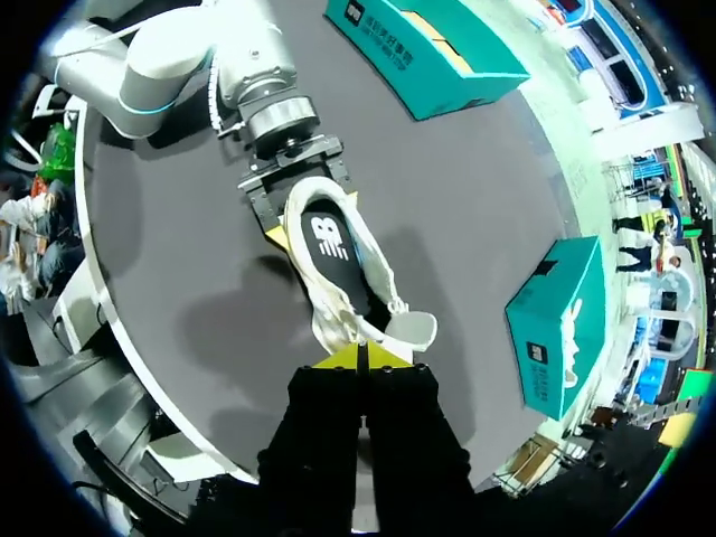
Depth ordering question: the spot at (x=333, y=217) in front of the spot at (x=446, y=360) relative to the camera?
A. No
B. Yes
B
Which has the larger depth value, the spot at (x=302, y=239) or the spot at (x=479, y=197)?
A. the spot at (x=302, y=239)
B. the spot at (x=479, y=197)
B
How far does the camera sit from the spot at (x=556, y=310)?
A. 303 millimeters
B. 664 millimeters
A
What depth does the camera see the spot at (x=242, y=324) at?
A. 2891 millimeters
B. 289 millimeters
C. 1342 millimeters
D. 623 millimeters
B
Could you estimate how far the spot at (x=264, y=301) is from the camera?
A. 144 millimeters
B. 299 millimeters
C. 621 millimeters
B
